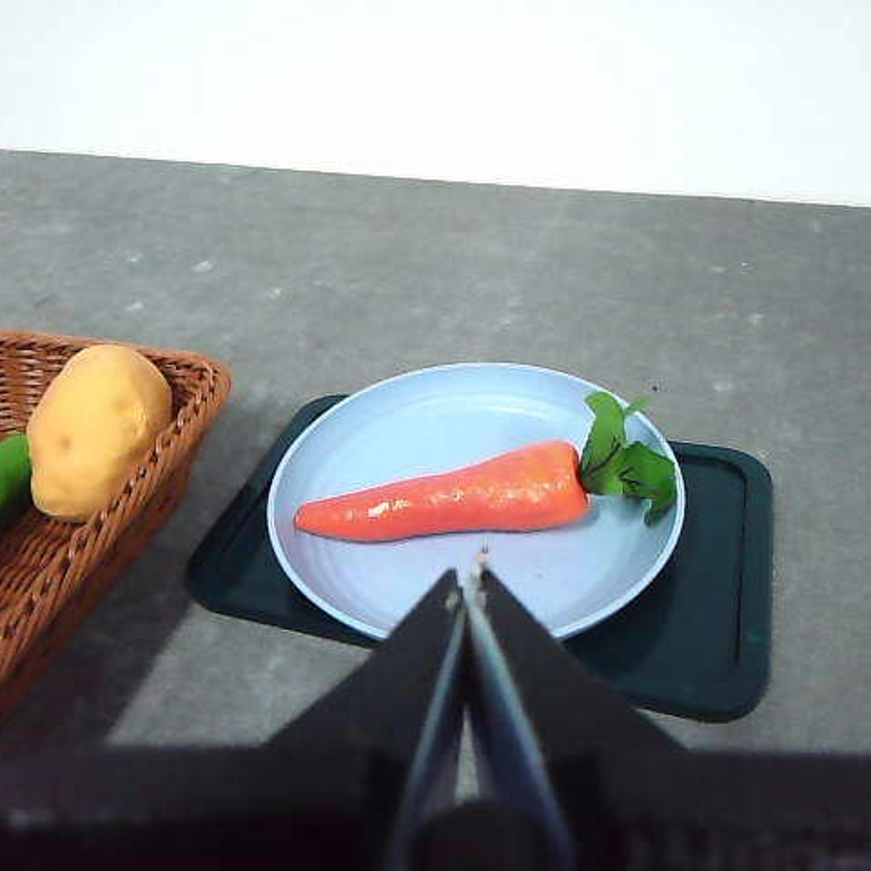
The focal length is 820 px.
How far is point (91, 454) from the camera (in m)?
0.37
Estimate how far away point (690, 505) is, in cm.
41.2
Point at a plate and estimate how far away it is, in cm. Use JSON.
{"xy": [438, 418], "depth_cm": 45.6}
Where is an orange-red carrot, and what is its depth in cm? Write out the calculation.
Pixel: (527, 489)
Endpoints: (337, 536), (578, 476)
Size in the image = sqrt((578 - 337)**2 + (536 - 476)**2) = 248 px
Actual size ~ 11.7 cm
Depth = focal length * actual size / size in the image = 820 * 11.7 / 248 = 38.7 cm
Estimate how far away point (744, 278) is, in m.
0.59
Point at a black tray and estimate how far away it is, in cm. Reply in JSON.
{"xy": [683, 648], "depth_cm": 34.5}
